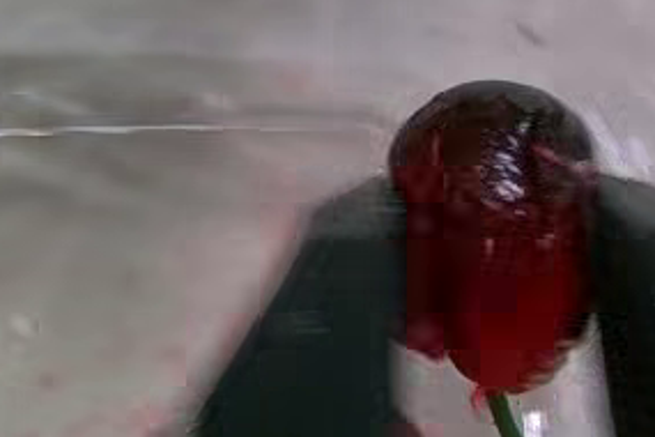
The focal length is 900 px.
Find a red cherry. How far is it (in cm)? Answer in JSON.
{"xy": [490, 162], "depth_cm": 9.0}
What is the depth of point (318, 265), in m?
0.080
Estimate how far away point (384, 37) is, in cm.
15.7
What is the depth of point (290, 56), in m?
0.150
